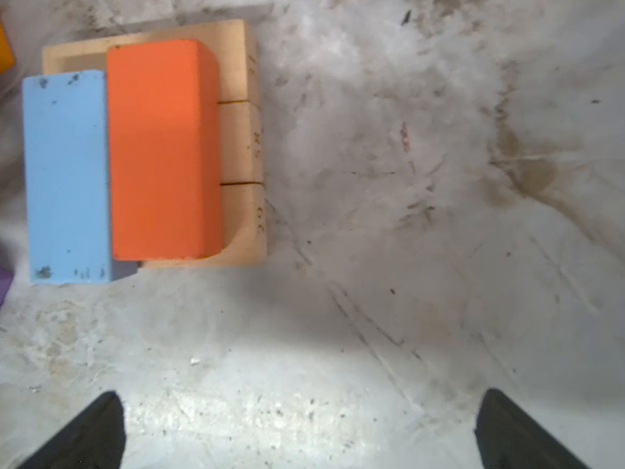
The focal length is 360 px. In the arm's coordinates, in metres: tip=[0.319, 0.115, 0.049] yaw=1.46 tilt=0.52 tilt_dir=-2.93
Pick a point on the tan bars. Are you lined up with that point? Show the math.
Tan bars: at (240, 140)
Spot straight below the gripper: (315, 356)
Offset right in the image ~ -0.022 m
Offset up in the image ~ 0.070 m
Image right, in the arm's axes = (cos(yaw), sin(yaw)) = (cos(1.46), sin(1.46)) = (0.111, 0.994)
Image up, in the arm's axes = (-sin(yaw), cos(yaw)) = (-0.994, 0.111)
Move = offset right * image right + offset up * image up = -0.022 * (0.111, 0.994) + 0.070 * (-0.994, 0.111) = (-0.072, -0.014) m
Target = tip + move = (0.319, 0.115) + (-0.072, -0.014) = (0.247, 0.101) m
Distance to move = sqrt((-0.072)**2 + (-0.014)**2) = 0.073 m
Lined up (within 0.02 m)? 0.073 >= 0.02, so no
